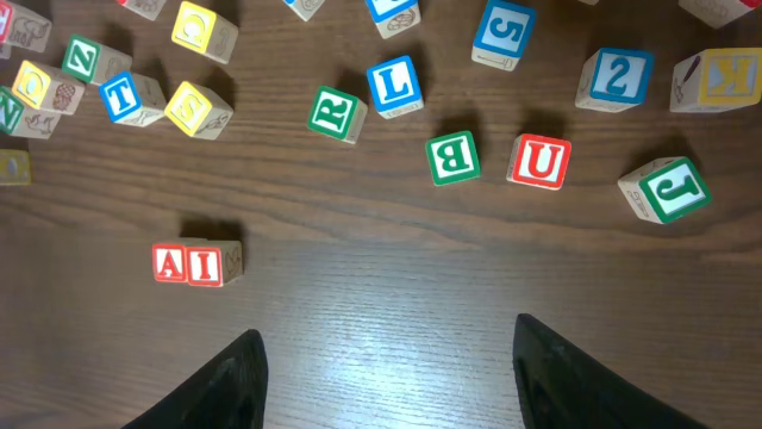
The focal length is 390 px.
1. The cube at [664, 190]: still ahead of the fingertips after they advance 29 centimeters in the direction they face? Answer yes or no.
No.
2. How far is the cube at [664, 190] laterally from where the fingertips are (cm)? Reply in plain English.
The side offset from the fingertips to the cube at [664, 190] works out to 16.8 centimeters right.
